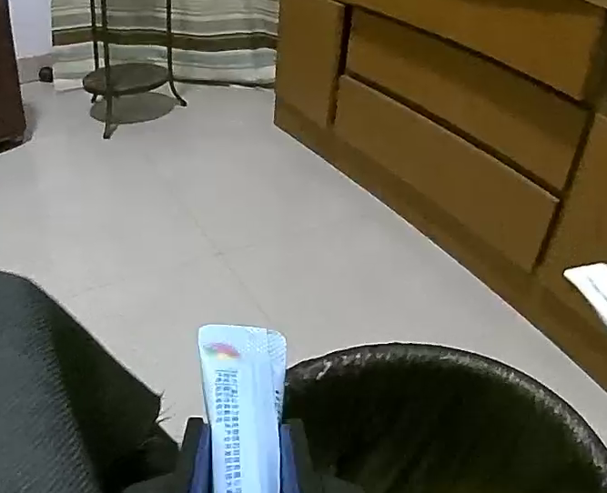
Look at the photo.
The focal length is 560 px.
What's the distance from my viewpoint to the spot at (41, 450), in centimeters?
14.7
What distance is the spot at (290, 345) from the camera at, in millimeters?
992
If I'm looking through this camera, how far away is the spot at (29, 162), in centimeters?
147.9
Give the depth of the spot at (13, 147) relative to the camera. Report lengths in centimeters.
154.2
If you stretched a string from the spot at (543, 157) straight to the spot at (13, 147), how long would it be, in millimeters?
1452
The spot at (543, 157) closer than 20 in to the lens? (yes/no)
no
